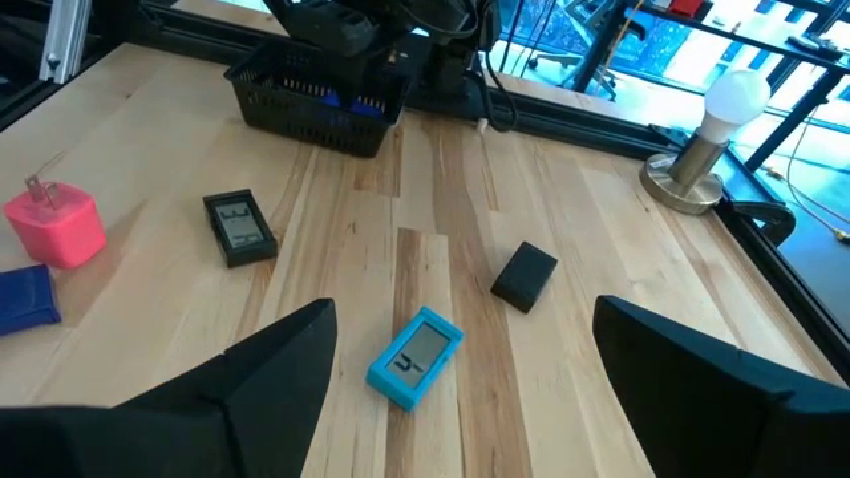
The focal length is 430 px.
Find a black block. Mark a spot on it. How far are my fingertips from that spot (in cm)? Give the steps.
Where the fingertips would meet: at (475, 311), depth ≈ 10.9 cm
Black block: at (526, 276), depth ≈ 34.9 cm
Forward = object depth − fingertip depth = 34.9 − 10.9 = 24.0 cm
Right of the fingertips ≈ 6.4 cm
Down from the fingertips ≈ 1.3 cm
Straight-line distance = √(forward² + right² + down²) = √(24.0² + 6.4² + 1.3²) = 24.9 cm
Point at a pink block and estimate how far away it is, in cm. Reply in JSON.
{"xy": [56, 222], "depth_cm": 24.6}
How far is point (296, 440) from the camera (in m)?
0.081
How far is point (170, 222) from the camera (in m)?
0.316
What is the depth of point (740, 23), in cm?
219.7
